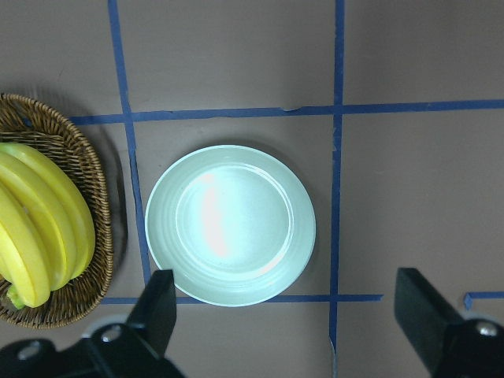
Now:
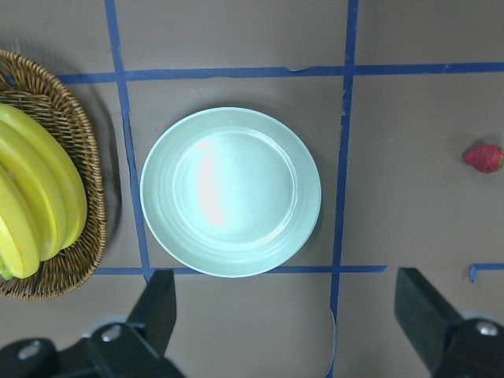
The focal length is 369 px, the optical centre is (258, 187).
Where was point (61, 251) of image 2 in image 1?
[70, 281]
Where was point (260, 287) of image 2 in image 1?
[260, 316]
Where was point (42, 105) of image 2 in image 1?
[55, 144]
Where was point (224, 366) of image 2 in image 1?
out of view
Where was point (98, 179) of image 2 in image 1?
[106, 212]
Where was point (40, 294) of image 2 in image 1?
[49, 323]
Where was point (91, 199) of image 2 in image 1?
[99, 231]
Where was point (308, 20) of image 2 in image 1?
[299, 65]
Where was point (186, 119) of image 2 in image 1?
[188, 156]
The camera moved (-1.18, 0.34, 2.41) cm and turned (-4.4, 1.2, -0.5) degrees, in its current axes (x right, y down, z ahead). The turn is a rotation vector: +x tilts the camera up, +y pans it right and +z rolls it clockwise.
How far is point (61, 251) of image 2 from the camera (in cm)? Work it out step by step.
In image 1: (70, 281)
Lens distortion: small
With the camera's turn undone = (70, 281) rotated by (4.4, -1.2, 0.5) degrees = (63, 251)
Disparity in x = 63 − 61 = 2 px, too small to triangulate
Depth by eye ≈ 44.7 cm
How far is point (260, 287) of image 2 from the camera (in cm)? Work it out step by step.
In image 1: (260, 316)
Lens distortion: small
With the camera's turn undone = (260, 316) rotated by (4.4, -1.2, 0.5) degrees = (251, 285)
Disparity in x = 251 − 260 = -9 px, too small to triangulate
Depth by eye ≈ 47.0 cm
